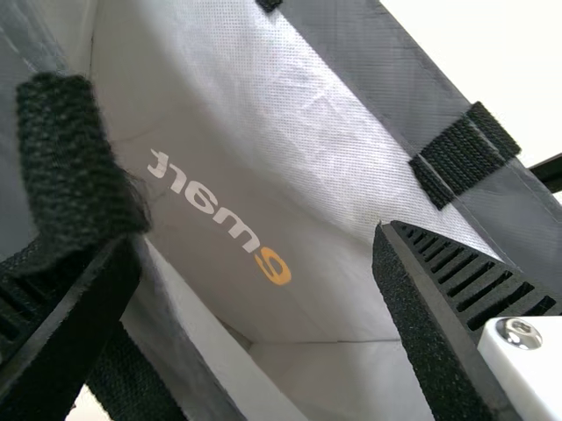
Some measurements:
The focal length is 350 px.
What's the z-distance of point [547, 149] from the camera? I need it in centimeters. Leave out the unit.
41.6

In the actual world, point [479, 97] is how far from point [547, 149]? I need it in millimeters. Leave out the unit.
105

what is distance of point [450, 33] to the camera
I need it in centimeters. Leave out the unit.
45.2

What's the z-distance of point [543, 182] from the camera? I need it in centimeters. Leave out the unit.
42.8

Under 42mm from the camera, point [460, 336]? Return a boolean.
False

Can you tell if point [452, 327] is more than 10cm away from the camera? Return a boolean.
False

